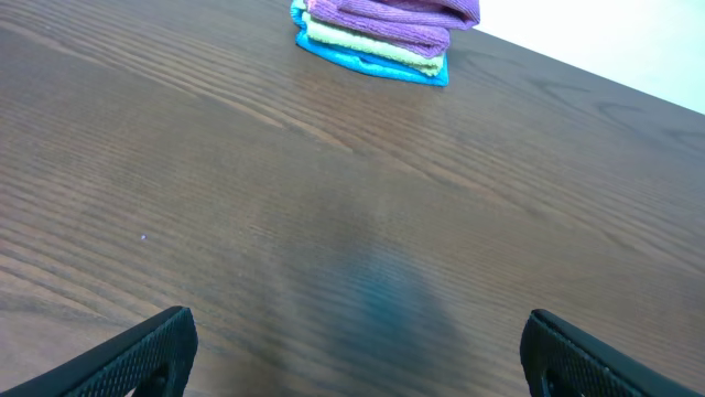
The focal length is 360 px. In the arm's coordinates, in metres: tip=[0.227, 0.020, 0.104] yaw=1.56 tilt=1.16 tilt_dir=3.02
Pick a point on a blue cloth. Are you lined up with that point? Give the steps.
Blue cloth: pixel (364, 62)
Spot straight below the gripper: below the picture
Error right in the picture: about 0.033 m
Error up in the picture: about 0.317 m
Picture right, in the arm's axes = (cos(yaw), sin(yaw)) = (cos(1.56), sin(1.56)) = (0.011, 1.000)
Picture up, in the arm's axes = (-sin(yaw), cos(yaw)) = (-1.000, 0.011)
Move = error right * picture right + error up * picture up = 0.033 * (0.011, 1.000) + 0.317 * (-1.000, 0.011) = (-0.317, 0.036) m
Target = tip + move = (0.227, 0.020) + (-0.317, 0.036) = (-0.090, 0.056) m
Distance to move = sqrt((-0.317)^2 + 0.036^2) = 0.319 m
Lined up (within 0.02 m)? 0.319 >= 0.02, so no
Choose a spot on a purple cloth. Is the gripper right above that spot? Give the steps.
Purple cloth: pixel (412, 22)
Spot straight below the gripper: below the picture
Error right in the picture: about 0.069 m
Error up in the picture: about 0.324 m
Picture right, in the arm's axes = (cos(yaw), sin(yaw)) = (cos(1.56), sin(1.56)) = (0.011, 1.000)
Picture up, in the arm's axes = (-sin(yaw), cos(yaw)) = (-1.000, 0.011)
Move = error right * picture right + error up * picture up = 0.069 * (0.011, 1.000) + 0.324 * (-1.000, 0.011) = (-0.323, 0.073) m
Target = tip + move = (0.227, 0.020) + (-0.323, 0.073) = (-0.096, 0.093) m
Distance to move = sqrt((-0.323)^2 + 0.073^2) = 0.331 m
Lined up (within 0.02 m)? 0.331 >= 0.02, so no
